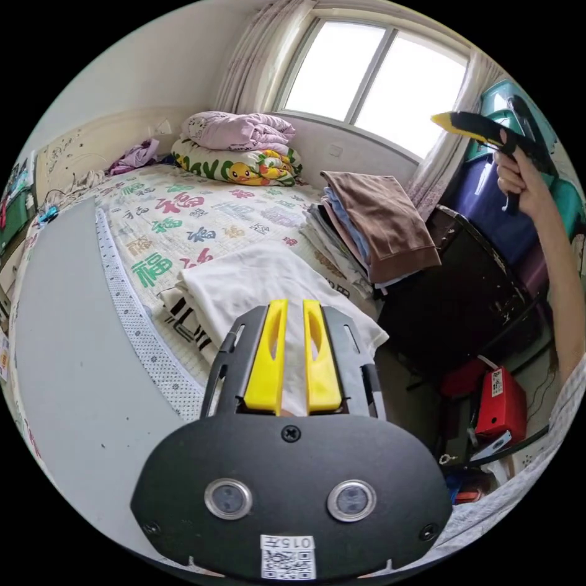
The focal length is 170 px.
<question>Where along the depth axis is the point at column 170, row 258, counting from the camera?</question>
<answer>That's 47.8 centimetres.</answer>
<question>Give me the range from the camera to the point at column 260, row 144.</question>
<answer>103.1 centimetres, roughly.</answer>
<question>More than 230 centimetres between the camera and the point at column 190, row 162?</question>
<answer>No</answer>
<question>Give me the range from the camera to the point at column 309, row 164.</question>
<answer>I'd estimate 153.2 centimetres.</answer>
